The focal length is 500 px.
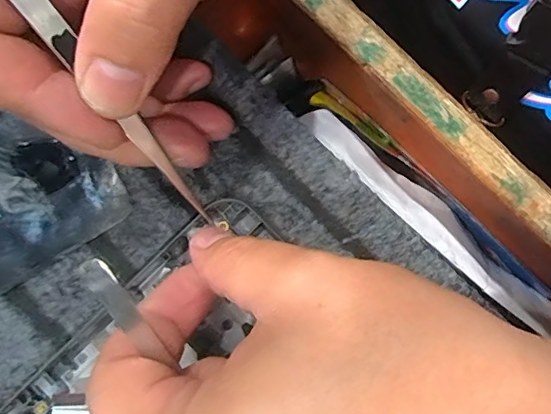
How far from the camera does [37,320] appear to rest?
0.698 feet

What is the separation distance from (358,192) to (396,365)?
0.10 metres

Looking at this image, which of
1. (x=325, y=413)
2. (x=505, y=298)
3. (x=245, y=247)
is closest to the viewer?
(x=325, y=413)

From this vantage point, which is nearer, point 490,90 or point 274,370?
point 274,370

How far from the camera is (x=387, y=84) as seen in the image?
0.20 meters

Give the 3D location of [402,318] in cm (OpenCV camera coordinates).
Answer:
(3.0, 2.6, 11.6)

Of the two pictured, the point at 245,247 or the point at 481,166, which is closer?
the point at 245,247

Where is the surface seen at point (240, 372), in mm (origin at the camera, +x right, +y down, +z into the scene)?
(-7, 39, 122)

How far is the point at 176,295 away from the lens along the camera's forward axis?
176 millimetres

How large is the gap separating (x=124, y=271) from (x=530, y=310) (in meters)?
0.20

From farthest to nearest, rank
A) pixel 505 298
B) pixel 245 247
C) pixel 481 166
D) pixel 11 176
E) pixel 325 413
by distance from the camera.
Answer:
pixel 505 298, pixel 11 176, pixel 481 166, pixel 245 247, pixel 325 413

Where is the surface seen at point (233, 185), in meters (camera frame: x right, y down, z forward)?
(-0.016, -0.009, 0.205)

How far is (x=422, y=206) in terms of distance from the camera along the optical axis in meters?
0.26

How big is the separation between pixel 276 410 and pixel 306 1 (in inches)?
6.60

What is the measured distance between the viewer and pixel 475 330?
0.11 metres

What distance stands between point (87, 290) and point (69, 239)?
21 mm

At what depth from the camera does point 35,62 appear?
0.470 feet

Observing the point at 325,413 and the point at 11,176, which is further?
the point at 11,176

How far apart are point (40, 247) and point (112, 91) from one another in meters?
0.09

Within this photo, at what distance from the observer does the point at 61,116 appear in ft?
0.49

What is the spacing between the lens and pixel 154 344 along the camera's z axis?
156 mm

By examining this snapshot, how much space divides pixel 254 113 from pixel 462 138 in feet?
0.28

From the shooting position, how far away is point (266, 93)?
0.21m
